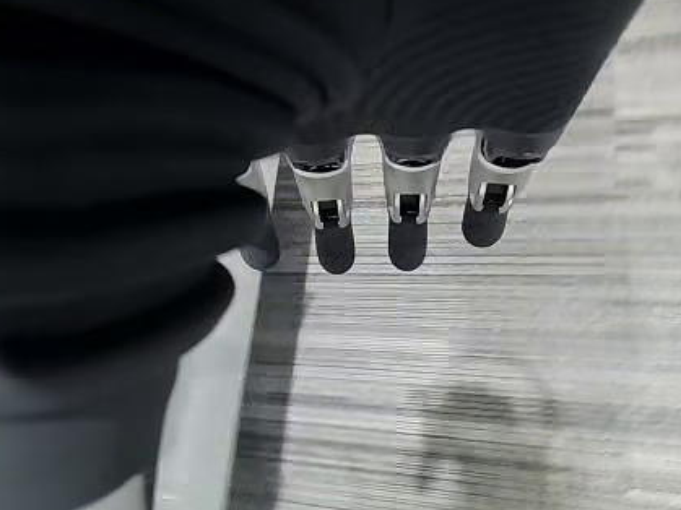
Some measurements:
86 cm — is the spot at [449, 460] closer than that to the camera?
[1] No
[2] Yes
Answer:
2
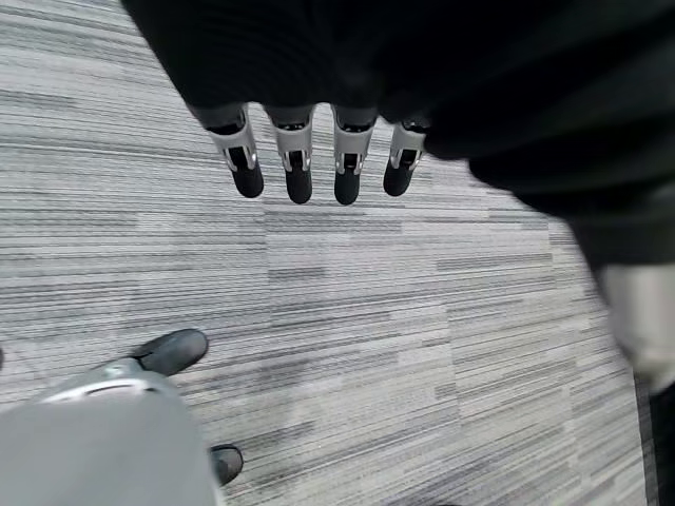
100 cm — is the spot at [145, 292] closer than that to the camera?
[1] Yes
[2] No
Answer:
1
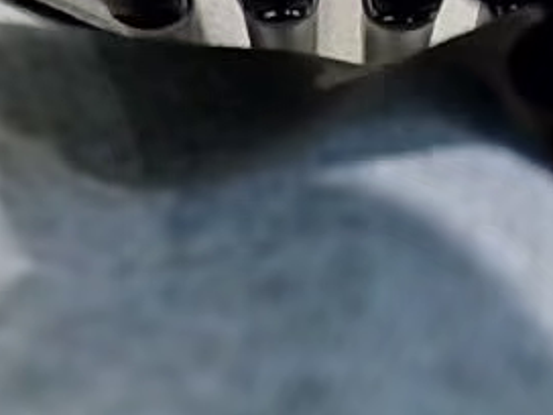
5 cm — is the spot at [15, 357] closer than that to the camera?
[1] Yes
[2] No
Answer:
2
